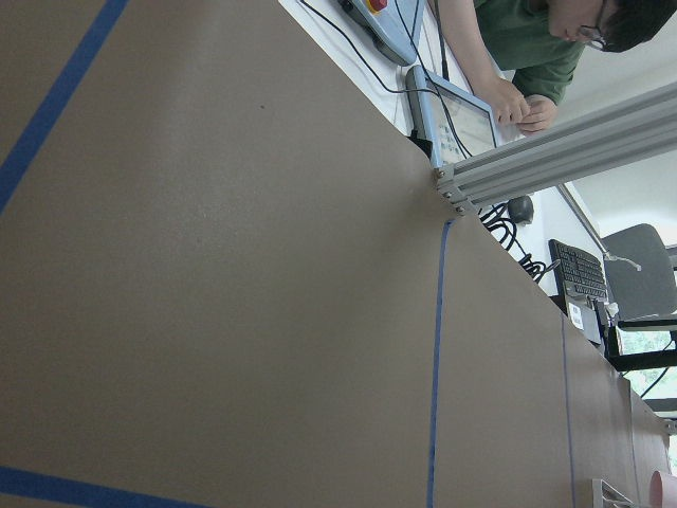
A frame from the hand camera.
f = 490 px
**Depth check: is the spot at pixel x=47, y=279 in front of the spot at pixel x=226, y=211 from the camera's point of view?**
Yes

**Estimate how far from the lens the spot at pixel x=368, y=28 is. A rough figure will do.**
Approximately 75cm

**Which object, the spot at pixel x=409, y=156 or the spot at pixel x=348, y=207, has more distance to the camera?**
The spot at pixel x=409, y=156

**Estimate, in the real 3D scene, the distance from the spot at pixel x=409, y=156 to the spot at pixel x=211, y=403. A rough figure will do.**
Approximately 36cm

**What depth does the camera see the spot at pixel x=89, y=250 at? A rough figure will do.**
Approximately 26cm

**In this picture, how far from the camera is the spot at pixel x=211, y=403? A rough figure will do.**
Approximately 30cm

